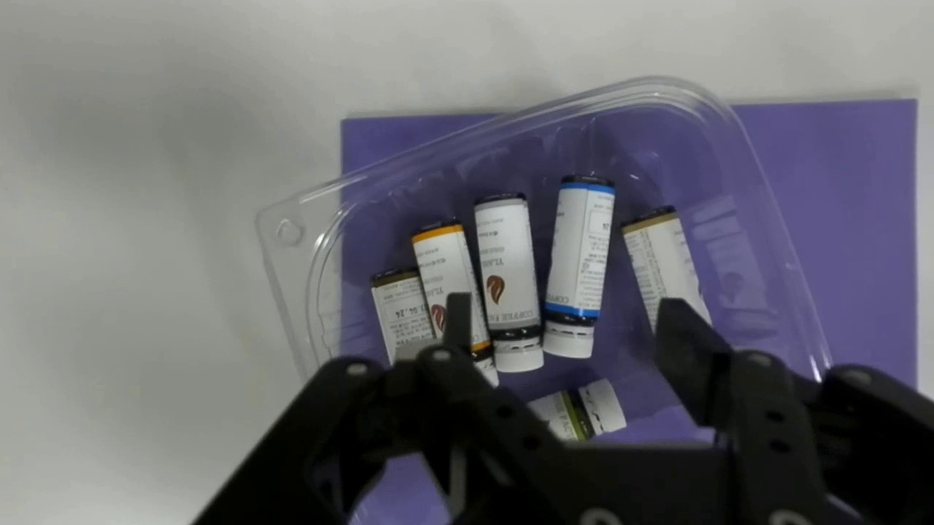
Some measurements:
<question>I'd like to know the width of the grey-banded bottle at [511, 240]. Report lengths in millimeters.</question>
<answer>Best guess: 23 mm.</answer>
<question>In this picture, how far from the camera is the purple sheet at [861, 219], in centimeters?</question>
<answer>About 23.1 cm.</answer>
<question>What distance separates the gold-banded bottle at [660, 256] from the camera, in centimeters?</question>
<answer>Depth: 22.3 cm.</answer>
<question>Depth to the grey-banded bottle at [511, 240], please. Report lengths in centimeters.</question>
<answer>It's 22.9 cm away.</answer>
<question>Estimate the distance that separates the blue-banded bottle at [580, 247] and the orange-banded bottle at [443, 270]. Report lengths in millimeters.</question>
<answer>Looks like 59 mm.</answer>
